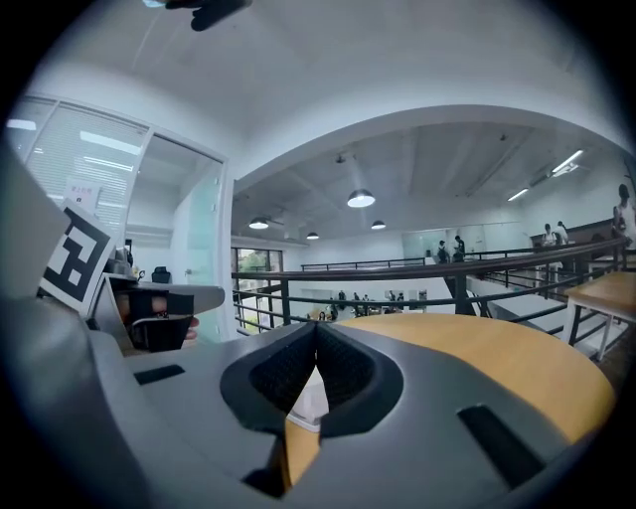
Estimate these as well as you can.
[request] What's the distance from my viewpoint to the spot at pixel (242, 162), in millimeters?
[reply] Approximately 1632 mm.
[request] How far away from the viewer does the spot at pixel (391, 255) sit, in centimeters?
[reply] That's 534.5 cm.
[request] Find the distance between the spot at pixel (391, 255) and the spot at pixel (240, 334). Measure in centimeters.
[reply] I get 532.3 cm.
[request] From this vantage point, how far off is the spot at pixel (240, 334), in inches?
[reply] It's 62.9 in away.
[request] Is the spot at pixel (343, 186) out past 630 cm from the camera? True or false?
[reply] false
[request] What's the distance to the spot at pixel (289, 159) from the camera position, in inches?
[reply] Roughly 53.5 in from the viewpoint.
